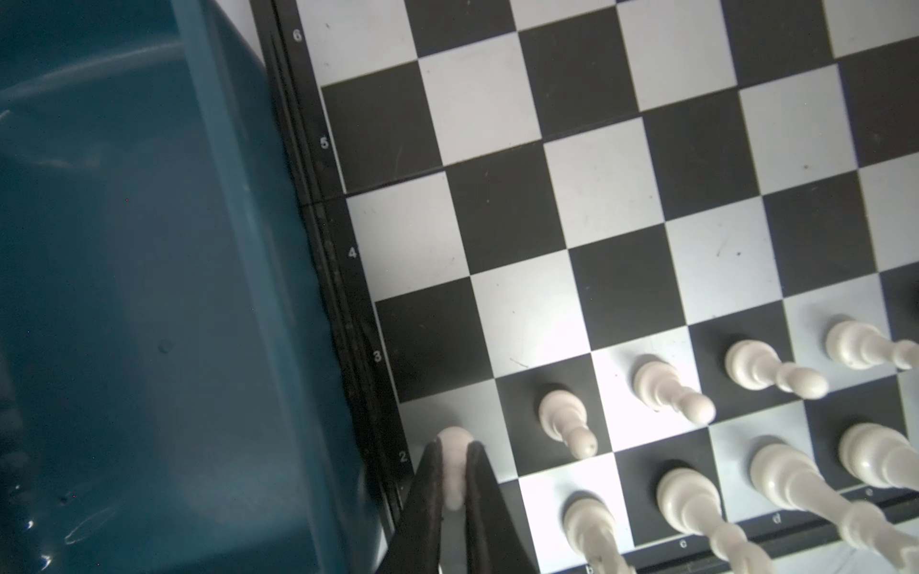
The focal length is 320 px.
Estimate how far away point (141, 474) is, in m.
0.132
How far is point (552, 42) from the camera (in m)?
0.113
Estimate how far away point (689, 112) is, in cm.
11.4
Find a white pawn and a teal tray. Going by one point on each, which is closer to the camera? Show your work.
White pawn: pixel (453, 441), depth ≈ 10.4 cm
Teal tray: pixel (149, 297), depth ≈ 13.0 cm
Depths: 10.4 < 13.0
Closer: white pawn
